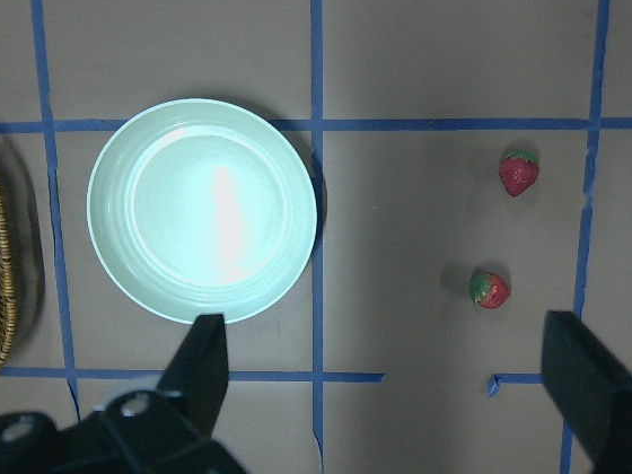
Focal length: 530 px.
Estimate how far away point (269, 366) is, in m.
0.50
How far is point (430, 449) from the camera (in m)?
0.51
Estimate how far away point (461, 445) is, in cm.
51.1
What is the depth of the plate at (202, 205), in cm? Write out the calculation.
Physical size ≈ 19.7 cm
Opposite edges: (87, 211), (315, 211)
Size in the image = 315 − 87 = 228 px
Depth = focal length × physical size / size in the image = 530 × 19.7 / 228 = 45.8 cm
